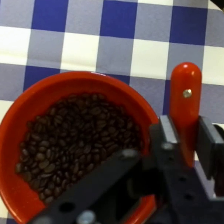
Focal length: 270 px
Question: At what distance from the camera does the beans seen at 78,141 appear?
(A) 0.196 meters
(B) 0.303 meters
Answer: (B)

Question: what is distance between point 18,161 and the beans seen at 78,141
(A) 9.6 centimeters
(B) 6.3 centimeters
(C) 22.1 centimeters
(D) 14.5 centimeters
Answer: (B)

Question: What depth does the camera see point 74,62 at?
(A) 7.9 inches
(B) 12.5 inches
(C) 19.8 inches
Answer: (B)

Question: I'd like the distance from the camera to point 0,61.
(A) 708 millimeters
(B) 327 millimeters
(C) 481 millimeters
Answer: (B)

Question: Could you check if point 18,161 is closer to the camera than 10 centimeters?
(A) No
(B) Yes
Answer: (A)

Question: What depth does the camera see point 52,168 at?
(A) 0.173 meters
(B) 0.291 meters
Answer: (B)

